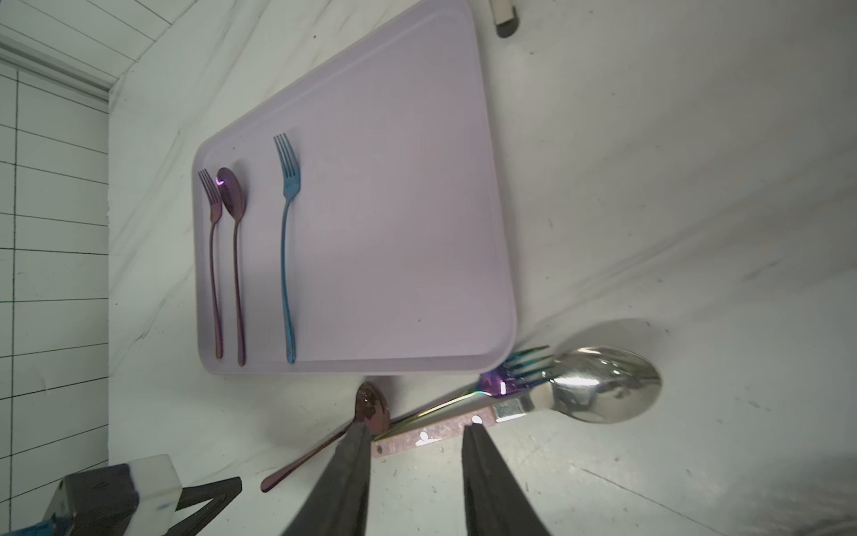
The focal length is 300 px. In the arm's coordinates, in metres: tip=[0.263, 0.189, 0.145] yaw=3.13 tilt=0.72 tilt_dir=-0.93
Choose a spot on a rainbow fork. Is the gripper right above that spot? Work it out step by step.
Rainbow fork: at (495, 383)
Spot straight below the gripper: (507, 363)
Error right in the picture: about -0.009 m
Error up in the picture: about -0.013 m
Picture right, in the arm's axes = (cos(yaw), sin(yaw)) = (cos(3.13), sin(3.13)) = (-1.000, 0.012)
Picture up, in the arm's axes = (-sin(yaw), cos(yaw)) = (-0.012, -1.000)
Move = error right * picture right + error up * picture up = -0.009 * (-1.000, 0.012) + (-0.013) * (-0.012, -1.000) = (0.009, 0.013) m
Goal = tip + move = (0.263, 0.189) + (0.009, 0.013) = (0.272, 0.202) m
Length of the move = sqrt(0.009^2 + 0.013^2) = 0.016 m
Lined up (within 0.02 m)? 0.016 < 0.02, so yes
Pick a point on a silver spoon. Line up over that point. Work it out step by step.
Silver spoon: at (601, 383)
Spot straight below the gripper: (507, 363)
Error right in the picture: about 0.054 m
Error up in the picture: about -0.001 m
Picture right, in the arm's axes = (cos(yaw), sin(yaw)) = (cos(3.13), sin(3.13)) = (-1.000, 0.012)
Picture up, in the arm's axes = (-sin(yaw), cos(yaw)) = (-0.012, -1.000)
Move = error right * picture right + error up * picture up = 0.054 * (-1.000, 0.012) + (-0.001) * (-0.012, -1.000) = (-0.054, 0.002) m
Goal = tip + move = (0.263, 0.189) + (-0.054, 0.002) = (0.209, 0.191) m
Length of the move = sqrt((-0.054)^2 + 0.002^2) = 0.054 m
Lined up before the move (within 0.02 m)? 0.054 >= 0.02, so no
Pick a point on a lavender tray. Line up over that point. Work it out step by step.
Lavender tray: at (393, 209)
Spot straight below the gripper: (507, 363)
Error right in the picture: about -0.091 m
Error up in the picture: about 0.111 m
Picture right, in the arm's axes = (cos(yaw), sin(yaw)) = (cos(3.13), sin(3.13)) = (-1.000, 0.012)
Picture up, in the arm's axes = (-sin(yaw), cos(yaw)) = (-0.012, -1.000)
Move = error right * picture right + error up * picture up = -0.091 * (-1.000, 0.012) + 0.111 * (-0.012, -1.000) = (0.090, -0.112) m
Goal = tip + move = (0.263, 0.189) + (0.090, -0.112) = (0.353, 0.077) m
Length of the move = sqrt(0.090^2 + (-0.112)^2) = 0.144 m
Lined up before the move (within 0.02 m)? 0.144 >= 0.02, so no
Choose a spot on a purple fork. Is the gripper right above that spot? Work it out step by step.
Purple fork: at (209, 185)
Spot straight below the gripper: (507, 363)
Error right in the picture: about -0.371 m
Error up in the picture: about 0.174 m
Picture right, in the arm's axes = (cos(yaw), sin(yaw)) = (cos(3.13), sin(3.13)) = (-1.000, 0.012)
Picture up, in the arm's axes = (-sin(yaw), cos(yaw)) = (-0.012, -1.000)
Move = error right * picture right + error up * picture up = -0.371 * (-1.000, 0.012) + 0.174 * (-0.012, -1.000) = (0.369, -0.178) m
Goal = tip + move = (0.263, 0.189) + (0.369, -0.178) = (0.632, 0.011) m
Length of the move = sqrt(0.369^2 + (-0.178)^2) = 0.410 m
Lined up (within 0.02 m)? 0.410 >= 0.02, so no
